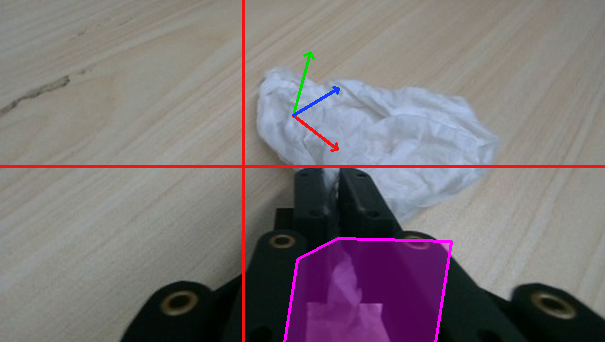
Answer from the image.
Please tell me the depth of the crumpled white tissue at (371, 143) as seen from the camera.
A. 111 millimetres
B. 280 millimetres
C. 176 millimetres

A

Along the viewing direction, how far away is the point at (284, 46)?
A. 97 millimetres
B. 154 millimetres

B

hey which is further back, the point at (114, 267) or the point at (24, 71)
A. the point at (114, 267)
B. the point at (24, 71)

B

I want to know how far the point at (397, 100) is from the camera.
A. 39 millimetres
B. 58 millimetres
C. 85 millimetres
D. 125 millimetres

D

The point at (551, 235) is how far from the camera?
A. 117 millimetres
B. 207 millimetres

A

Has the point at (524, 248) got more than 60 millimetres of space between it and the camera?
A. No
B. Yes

B

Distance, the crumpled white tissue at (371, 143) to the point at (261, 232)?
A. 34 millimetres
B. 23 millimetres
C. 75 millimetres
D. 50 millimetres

D

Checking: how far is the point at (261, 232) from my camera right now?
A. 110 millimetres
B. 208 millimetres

A

